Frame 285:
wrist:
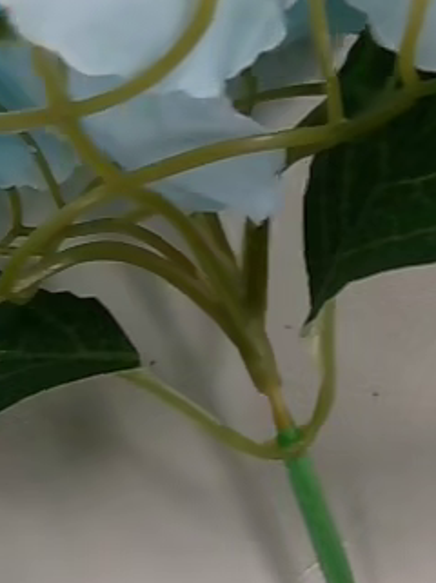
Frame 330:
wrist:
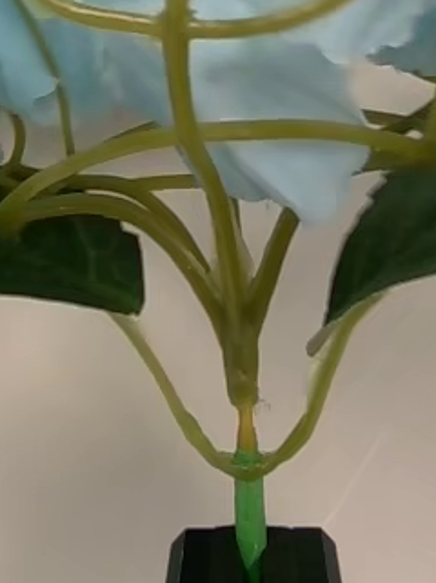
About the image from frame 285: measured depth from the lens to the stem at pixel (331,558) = 123 mm
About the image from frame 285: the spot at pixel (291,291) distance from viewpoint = 124 mm
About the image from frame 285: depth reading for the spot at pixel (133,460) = 127 mm
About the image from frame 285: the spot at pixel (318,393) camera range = 124 mm
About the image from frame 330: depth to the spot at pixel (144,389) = 203 mm
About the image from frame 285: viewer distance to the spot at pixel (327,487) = 124 mm
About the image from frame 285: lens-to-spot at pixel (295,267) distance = 124 mm
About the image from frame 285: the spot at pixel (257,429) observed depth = 125 mm
